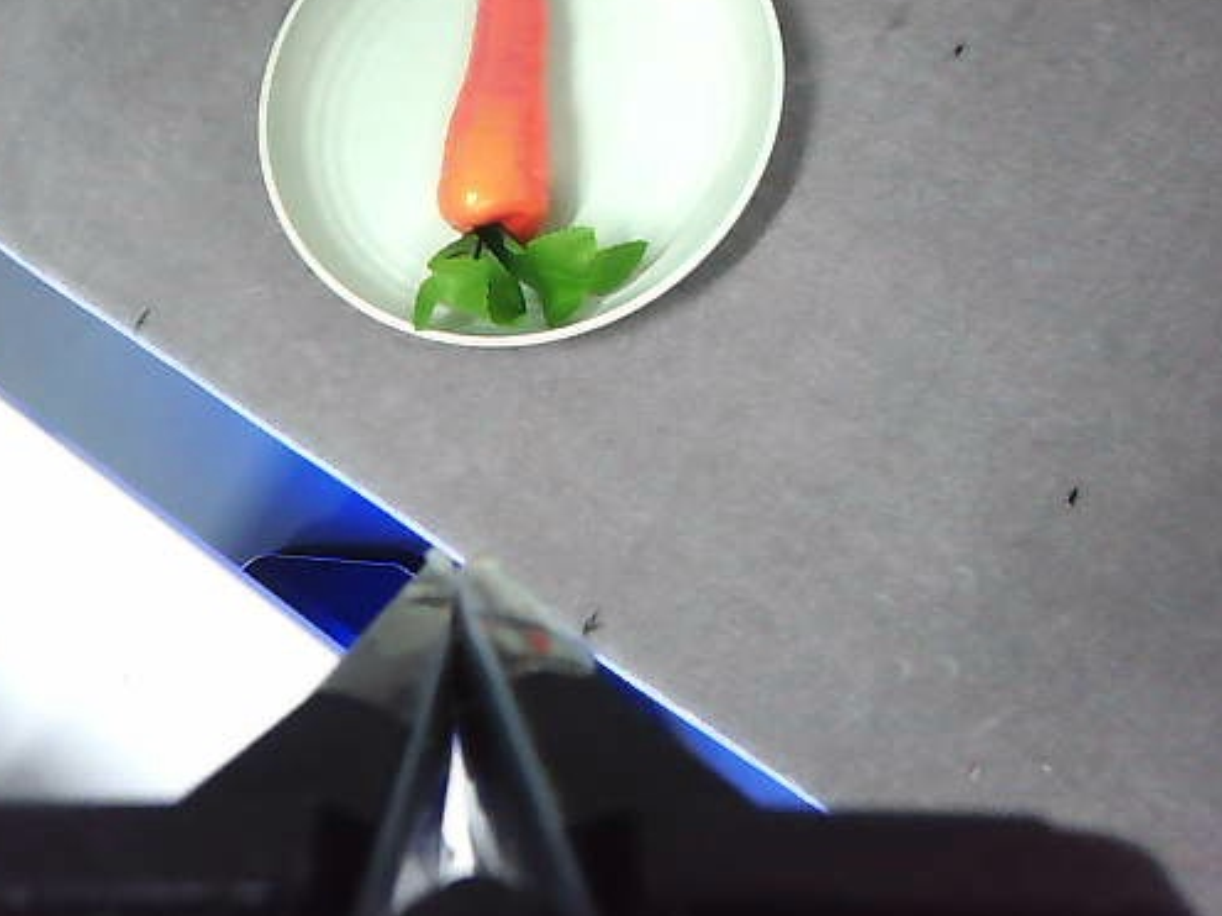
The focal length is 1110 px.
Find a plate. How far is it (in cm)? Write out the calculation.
Location: (667, 58)
Edge pixels: (260, 102), (781, 102)
Size in pixels = 781 − 260 = 521 px
Physical size ≈ 19.7 cm
Depth = focal length × physical size ÷ size in pixels = 1110 × 19.7 ÷ 521 = 42.0 cm
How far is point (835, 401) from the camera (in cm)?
38.4
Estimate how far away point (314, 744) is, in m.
0.087
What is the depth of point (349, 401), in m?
0.427
